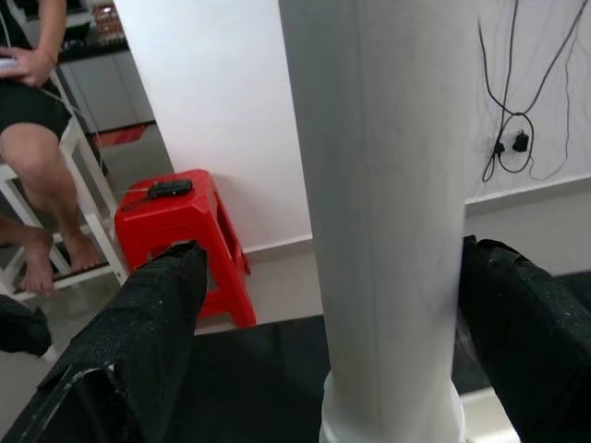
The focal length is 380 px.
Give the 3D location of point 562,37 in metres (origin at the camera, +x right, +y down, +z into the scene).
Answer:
(0.743, -0.503, 1.014)

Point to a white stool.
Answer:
(91, 186)

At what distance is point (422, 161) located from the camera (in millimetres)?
68

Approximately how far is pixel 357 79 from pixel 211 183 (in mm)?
1103

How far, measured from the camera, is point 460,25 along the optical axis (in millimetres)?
62

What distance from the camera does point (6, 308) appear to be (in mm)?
177

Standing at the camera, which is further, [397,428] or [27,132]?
[27,132]

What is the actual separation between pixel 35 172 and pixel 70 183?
0.288ft

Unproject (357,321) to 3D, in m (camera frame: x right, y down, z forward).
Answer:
(0.015, 0.024, 0.087)

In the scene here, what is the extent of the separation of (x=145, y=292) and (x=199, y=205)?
36.07 inches

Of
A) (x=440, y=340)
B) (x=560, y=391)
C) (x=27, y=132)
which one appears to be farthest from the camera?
(x=27, y=132)

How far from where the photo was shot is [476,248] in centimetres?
8.6

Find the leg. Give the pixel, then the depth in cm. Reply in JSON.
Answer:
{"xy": [379, 185], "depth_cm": 6.9}

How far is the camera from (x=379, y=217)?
0.238ft

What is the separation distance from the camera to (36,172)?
0.92 meters

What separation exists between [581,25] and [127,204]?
1342 millimetres

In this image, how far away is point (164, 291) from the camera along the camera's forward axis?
7.5 cm

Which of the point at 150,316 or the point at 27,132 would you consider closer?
the point at 150,316

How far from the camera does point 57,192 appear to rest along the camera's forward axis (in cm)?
96.8
